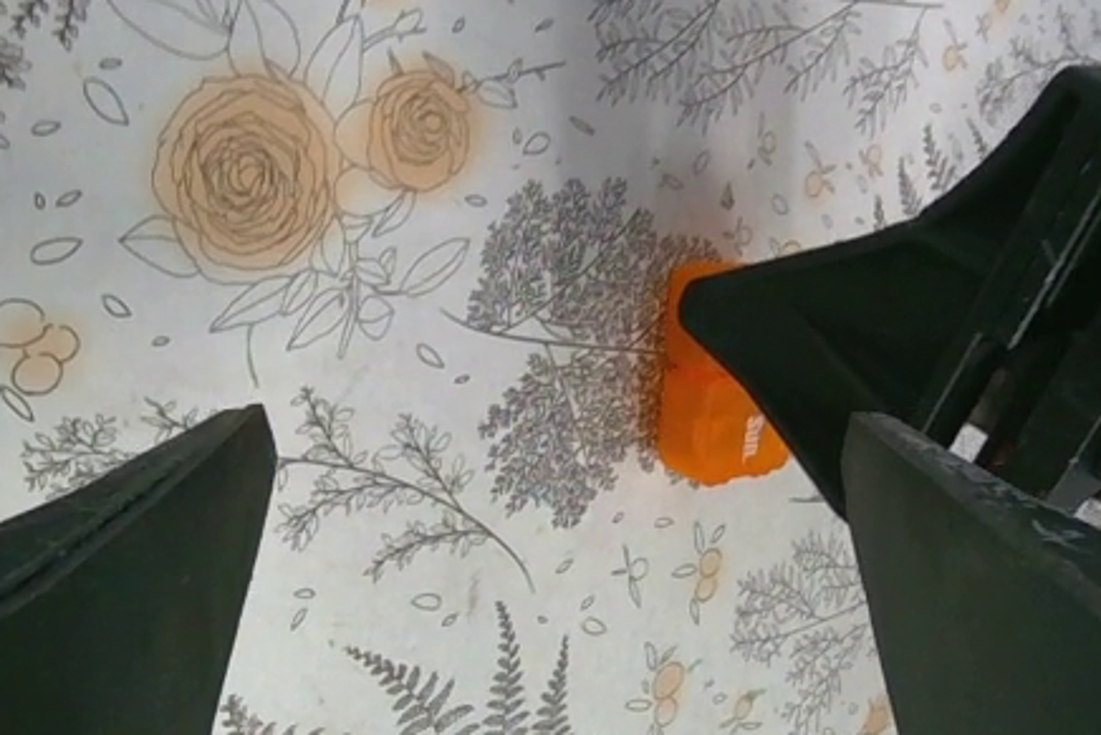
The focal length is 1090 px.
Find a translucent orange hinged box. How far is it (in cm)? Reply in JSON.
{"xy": [723, 445], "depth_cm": 29.3}
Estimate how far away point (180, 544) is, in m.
0.116
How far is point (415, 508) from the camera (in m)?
0.252
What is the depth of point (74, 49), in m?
0.189
